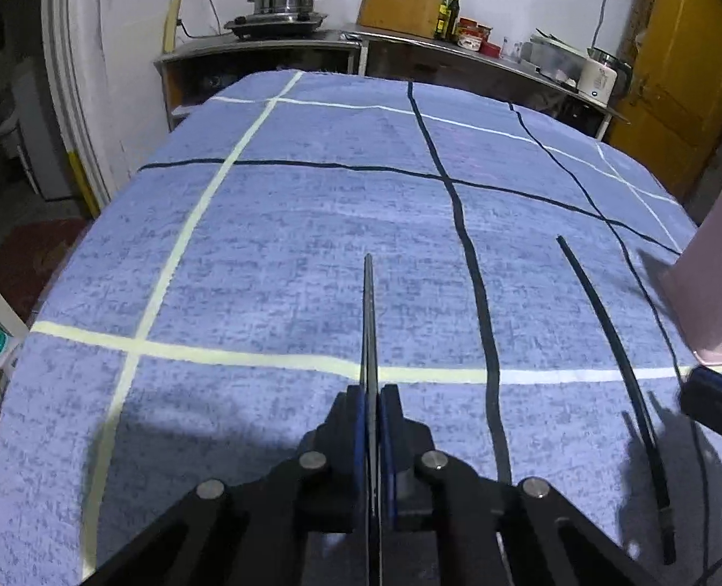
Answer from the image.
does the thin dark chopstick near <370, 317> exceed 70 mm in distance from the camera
Yes

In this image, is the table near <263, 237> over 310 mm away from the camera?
No

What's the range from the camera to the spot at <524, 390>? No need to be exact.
132 mm

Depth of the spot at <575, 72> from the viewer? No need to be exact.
943 mm

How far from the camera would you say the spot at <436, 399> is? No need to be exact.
126 mm

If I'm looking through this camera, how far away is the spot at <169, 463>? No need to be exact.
95 mm

